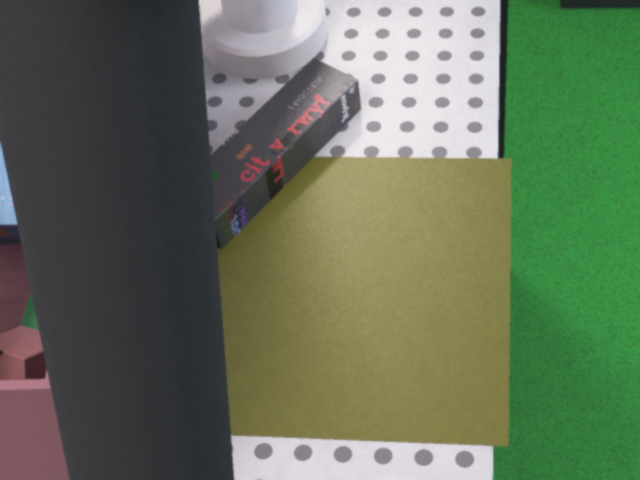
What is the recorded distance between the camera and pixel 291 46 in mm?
1101

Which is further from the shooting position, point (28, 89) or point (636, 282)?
point (636, 282)

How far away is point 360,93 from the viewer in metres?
1.10

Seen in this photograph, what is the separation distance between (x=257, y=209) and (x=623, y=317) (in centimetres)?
89.8

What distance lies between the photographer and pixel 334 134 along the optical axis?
1072 mm

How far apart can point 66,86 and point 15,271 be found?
68.6cm

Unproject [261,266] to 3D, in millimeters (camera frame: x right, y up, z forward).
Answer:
(-45, -20, 999)

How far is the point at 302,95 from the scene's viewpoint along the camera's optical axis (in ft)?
3.46

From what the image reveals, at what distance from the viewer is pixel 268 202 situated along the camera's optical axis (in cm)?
103.6

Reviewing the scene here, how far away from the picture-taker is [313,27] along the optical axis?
1.11m

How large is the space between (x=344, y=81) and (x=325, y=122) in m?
0.04

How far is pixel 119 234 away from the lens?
389 millimetres

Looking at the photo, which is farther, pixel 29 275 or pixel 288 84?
pixel 288 84

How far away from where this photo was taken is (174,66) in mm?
366

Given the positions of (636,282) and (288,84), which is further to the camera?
(636,282)

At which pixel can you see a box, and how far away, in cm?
(279, 143), 102.5 cm

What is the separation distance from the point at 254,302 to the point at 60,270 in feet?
1.89

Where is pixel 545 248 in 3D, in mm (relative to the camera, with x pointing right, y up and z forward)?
(326, -12, 1868)
